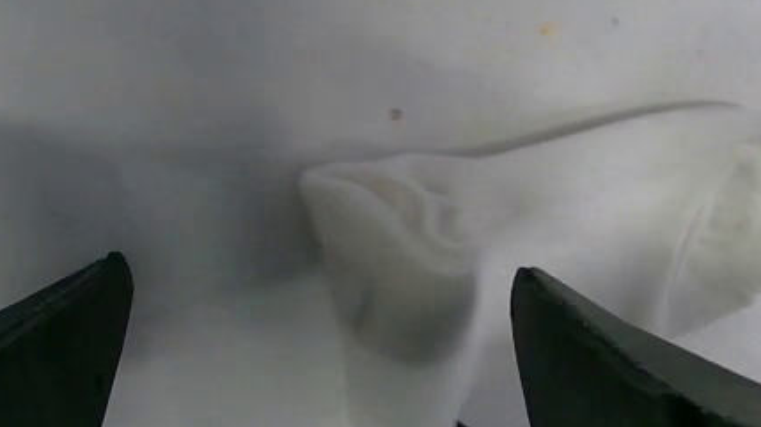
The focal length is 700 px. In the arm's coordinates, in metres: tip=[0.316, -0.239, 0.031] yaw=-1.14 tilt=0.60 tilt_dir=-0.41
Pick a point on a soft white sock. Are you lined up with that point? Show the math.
Soft white sock: pixel (666, 213)
Spot straight below the gripper: (282, 231)
Gap right in the image ≈ 0.131 m
Gap up in the image ≈ -0.025 m, after correcting for the viewing angle (in raw pixels, the point is above the landing spot)
Image right, in the arm's axes = (cos(yaw), sin(yaw)) = (cos(-1.14), sin(-1.14)) = (0.418, -0.909)
Image up, in the arm's axes = (-sin(yaw), cos(yaw)) = (0.909, 0.418)
Move = gap right × image right + gap up × image up = 0.131 × (0.418, -0.909) + (-0.025) × (0.909, 0.418) = (0.032, -0.130) m
Goal = tip + move = (0.316, -0.239) + (0.032, -0.130) = (0.348, -0.369) m
Distance to move = √(0.032² + (-0.130)²) = 0.134 m
Lined up (within 0.02 m)? 0.134 ≥ 0.02, so no
